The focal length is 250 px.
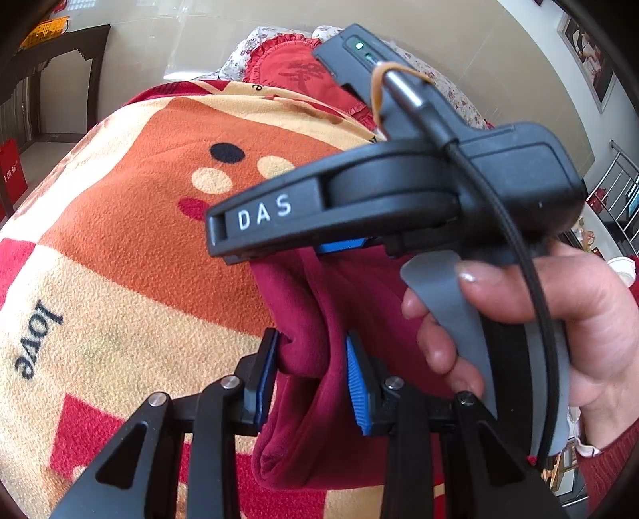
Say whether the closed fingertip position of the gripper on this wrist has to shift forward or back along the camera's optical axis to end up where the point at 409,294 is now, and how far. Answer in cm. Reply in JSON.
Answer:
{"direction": "back", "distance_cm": 3.5}

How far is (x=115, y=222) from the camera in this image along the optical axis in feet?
0.442

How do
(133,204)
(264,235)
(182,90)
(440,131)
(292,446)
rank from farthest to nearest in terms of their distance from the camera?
(182,90) → (133,204) → (292,446) → (264,235) → (440,131)

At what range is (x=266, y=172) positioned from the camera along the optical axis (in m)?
0.219

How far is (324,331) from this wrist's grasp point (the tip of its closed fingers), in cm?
1.3

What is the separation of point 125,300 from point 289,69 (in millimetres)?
717

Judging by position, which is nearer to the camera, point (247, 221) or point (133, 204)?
point (247, 221)

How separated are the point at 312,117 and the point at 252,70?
1.665ft

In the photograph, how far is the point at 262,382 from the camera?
8.3 centimetres

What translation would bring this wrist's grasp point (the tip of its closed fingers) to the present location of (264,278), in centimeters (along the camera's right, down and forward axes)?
(-2.4, -3.2, -0.1)

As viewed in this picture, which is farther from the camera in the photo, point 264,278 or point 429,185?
point 264,278

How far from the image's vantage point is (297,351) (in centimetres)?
11.4

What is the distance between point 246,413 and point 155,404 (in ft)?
0.109

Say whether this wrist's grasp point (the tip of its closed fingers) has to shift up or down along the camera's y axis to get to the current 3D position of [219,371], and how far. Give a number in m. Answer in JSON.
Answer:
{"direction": "down", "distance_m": 0.025}

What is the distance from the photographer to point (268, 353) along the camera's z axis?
0.103 m

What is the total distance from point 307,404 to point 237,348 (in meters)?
0.058

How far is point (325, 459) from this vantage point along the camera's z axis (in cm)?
10.1

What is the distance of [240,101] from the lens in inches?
10.11

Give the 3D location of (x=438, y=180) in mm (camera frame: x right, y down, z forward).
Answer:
(33, -24, 53)

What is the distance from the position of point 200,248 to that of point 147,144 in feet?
0.503

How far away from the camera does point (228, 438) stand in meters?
0.057

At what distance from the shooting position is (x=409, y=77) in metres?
0.056

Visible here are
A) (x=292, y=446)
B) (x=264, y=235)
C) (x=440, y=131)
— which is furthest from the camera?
(x=292, y=446)

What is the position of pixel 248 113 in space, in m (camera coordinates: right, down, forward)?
(-0.078, -0.206, 0.261)

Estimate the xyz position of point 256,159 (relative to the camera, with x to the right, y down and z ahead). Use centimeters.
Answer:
(-5.2, -11.2, 22.0)

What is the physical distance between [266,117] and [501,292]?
31.4 cm
